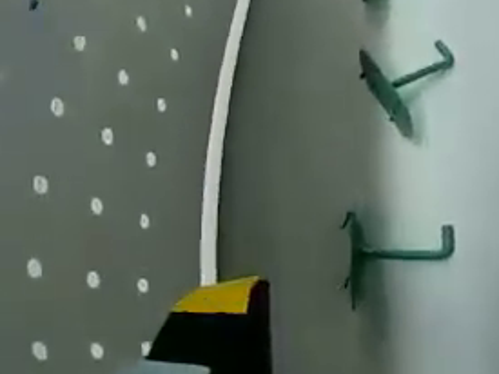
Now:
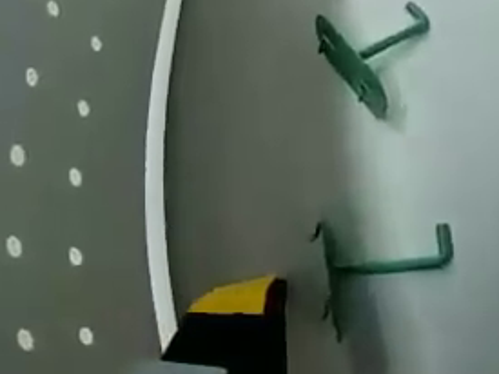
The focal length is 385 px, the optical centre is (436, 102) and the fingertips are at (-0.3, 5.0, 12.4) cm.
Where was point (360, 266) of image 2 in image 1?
[377, 251]
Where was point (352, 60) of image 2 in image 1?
[386, 88]
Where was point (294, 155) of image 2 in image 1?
[334, 158]
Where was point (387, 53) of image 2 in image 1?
[416, 84]
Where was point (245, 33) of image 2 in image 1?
[298, 58]
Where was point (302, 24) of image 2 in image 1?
[348, 54]
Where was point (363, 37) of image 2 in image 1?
[397, 69]
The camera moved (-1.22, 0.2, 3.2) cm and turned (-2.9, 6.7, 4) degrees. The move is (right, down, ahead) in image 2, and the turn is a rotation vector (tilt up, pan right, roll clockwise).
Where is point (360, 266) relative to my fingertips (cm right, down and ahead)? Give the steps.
In image 1: (377, 251)
Lens distortion: large, but it has little effect on this depth
Corrected for the turn = (377, 251) rotated by (2.9, -6.7, -4) degrees = (341, 237)
Disparity in y = 237 - 266 = -29 px
Pixels from centre = 237 - 102 = 135 px
Depth = (focal length * move down - pixels from centre * move ahead) / disparity = (385 * 0.2 - 135 * 3.2) / (-29) = (77 - 432) / (-29) = -355 / (-29) = 12.2 cm
Right of the camera ≈ -2.6 cm
Down from the camera ≈ 5.6 cm
Offset = (right, down, depth) - fingertips = (-2.6, 5.6, 12.2) - (-0.3, 5.0, 12.4) = (-2.3, 0.6, -0.2) cm
Between the fingers? maybe
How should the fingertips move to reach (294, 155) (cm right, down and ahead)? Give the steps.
In image 1: (334, 158)
Lens distortion: small
Corrected for the turn = (334, 158) rotated by (2.9, -6.7, -4) degrees = (289, 149)
Disparity in y = 149 - 155 = -6 px, too small to triangulate
Depth by eye ≈ 13.6 cm
Right of the camera ≈ -5.3 cm
Down from the camera ≈ 2.0 cm
Offset = (right, down, depth) - fingertips = (-5.3, 2.0, 13.6) - (-0.3, 5.0, 12.4) = (-5.0, -3.0, 1.2) cm
Between the fingers? no
